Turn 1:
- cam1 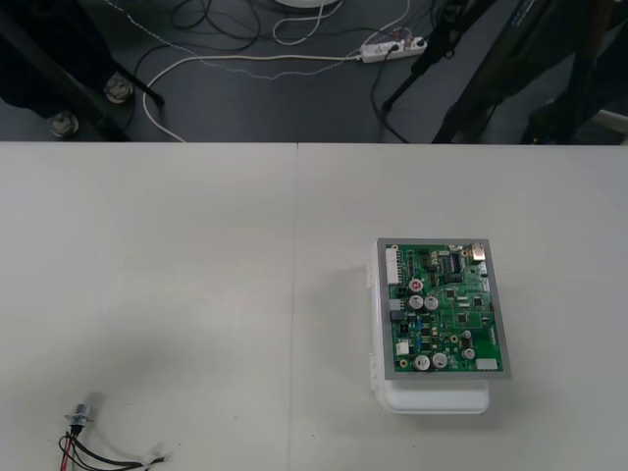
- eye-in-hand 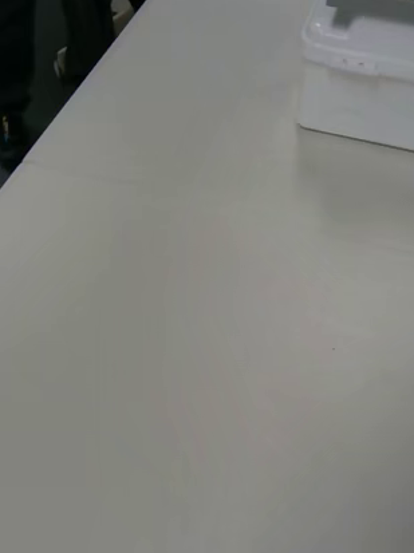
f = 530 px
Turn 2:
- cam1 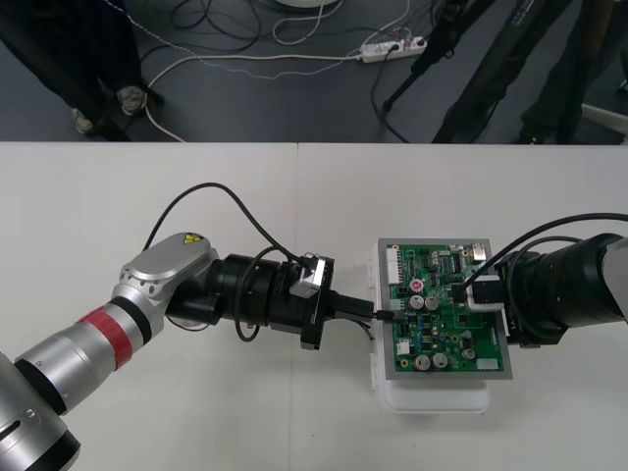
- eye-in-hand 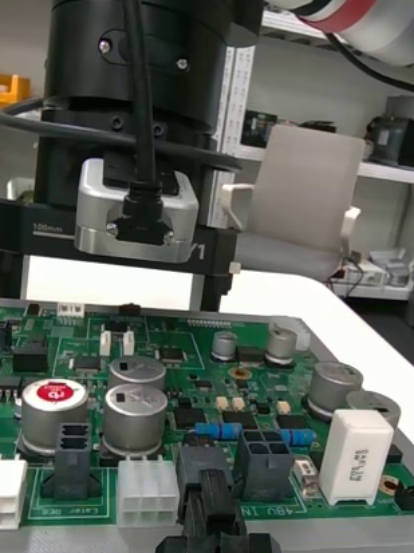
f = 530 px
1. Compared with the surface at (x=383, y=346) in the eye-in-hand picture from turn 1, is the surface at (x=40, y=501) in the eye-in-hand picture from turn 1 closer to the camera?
Yes
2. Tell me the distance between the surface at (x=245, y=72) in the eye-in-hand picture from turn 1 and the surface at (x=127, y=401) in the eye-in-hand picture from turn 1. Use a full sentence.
Taking depth into account, the surface at (x=245, y=72) in the eye-in-hand picture from turn 1 and the surface at (x=127, y=401) in the eye-in-hand picture from turn 1 are 437 mm apart.
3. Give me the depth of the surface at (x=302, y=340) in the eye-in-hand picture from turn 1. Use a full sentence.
From the lens, the surface at (x=302, y=340) in the eye-in-hand picture from turn 1 is about 423 mm away.
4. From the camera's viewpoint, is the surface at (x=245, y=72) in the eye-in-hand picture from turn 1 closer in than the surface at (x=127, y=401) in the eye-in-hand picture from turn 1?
No
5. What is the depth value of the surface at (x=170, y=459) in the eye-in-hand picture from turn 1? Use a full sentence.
The camera sees the surface at (x=170, y=459) in the eye-in-hand picture from turn 1 at a depth of 366 mm.
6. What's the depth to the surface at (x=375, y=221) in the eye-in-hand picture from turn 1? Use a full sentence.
The camera is separated from the surface at (x=375, y=221) in the eye-in-hand picture from turn 1 by 500 mm.
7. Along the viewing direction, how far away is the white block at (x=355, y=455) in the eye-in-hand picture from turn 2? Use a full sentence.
From the lens, the white block at (x=355, y=455) in the eye-in-hand picture from turn 2 is about 136 mm away.
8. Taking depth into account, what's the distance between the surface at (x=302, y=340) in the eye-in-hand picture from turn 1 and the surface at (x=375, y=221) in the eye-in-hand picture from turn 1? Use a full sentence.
The distance from the surface at (x=302, y=340) in the eye-in-hand picture from turn 1 to the surface at (x=375, y=221) in the eye-in-hand picture from turn 1 is 155 mm.
